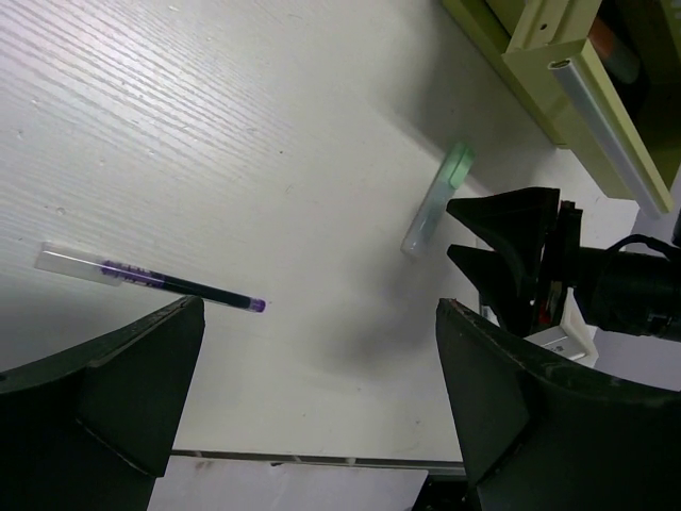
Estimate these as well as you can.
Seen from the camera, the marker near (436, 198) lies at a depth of 39 cm.
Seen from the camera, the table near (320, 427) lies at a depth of 37 cm.
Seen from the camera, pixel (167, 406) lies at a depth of 12 cm.
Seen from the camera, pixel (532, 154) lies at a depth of 48 cm.
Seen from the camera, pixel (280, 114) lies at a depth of 29 cm.
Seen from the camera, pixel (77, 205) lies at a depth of 23 cm.
